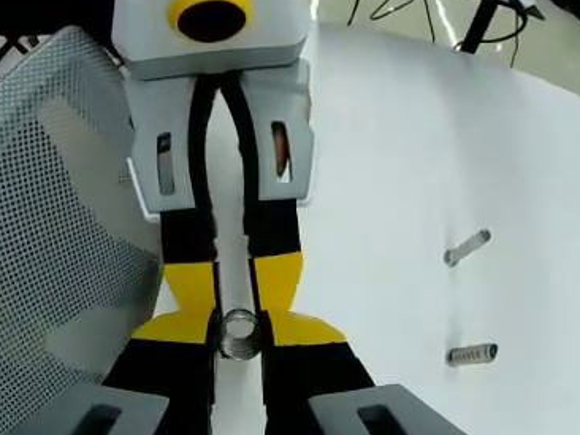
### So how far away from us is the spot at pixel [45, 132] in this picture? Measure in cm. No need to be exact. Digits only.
17

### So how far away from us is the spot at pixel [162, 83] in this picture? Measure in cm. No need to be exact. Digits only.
12

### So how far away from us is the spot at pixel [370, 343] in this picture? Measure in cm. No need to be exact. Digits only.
25

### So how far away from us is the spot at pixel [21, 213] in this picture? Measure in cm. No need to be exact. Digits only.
16

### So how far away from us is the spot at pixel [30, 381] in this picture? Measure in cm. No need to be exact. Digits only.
17

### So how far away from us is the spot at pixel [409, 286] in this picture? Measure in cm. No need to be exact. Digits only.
28

